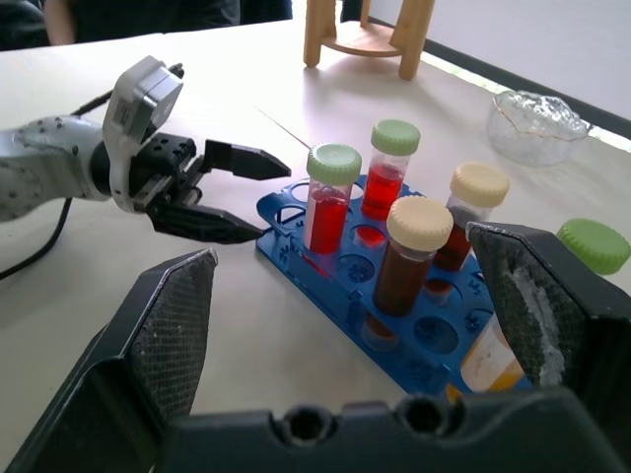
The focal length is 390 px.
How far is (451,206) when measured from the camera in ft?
0.793

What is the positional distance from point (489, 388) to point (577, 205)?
1.148ft

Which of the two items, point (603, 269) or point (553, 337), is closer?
point (553, 337)

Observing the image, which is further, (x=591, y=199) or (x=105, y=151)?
(x=591, y=199)

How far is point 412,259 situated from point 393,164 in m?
0.092

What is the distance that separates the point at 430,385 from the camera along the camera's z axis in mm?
225

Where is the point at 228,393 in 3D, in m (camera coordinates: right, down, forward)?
(-0.050, 0.096, 0.236)

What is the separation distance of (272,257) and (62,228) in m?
0.176

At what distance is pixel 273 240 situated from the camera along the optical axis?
0.326m

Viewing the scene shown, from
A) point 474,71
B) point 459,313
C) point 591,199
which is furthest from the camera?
point 474,71

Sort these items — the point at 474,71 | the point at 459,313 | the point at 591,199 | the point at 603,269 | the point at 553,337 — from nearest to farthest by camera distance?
1. the point at 553,337
2. the point at 603,269
3. the point at 459,313
4. the point at 591,199
5. the point at 474,71

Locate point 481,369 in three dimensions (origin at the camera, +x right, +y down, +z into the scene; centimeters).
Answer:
(8.6, 6.7, 19.4)

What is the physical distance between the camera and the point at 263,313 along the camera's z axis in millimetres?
284

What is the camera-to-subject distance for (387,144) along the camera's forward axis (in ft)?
0.865

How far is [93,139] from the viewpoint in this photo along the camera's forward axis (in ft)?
0.863

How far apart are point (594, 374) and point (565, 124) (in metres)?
0.526

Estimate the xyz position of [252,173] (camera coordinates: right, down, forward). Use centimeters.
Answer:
(-4.9, -5.2, 32.9)

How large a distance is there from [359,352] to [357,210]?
107 mm

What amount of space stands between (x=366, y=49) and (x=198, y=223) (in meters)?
0.471

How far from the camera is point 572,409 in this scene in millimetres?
45

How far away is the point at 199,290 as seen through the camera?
0.091 metres

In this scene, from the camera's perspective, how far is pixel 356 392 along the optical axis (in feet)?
0.818

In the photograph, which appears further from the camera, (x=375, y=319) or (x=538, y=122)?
(x=538, y=122)
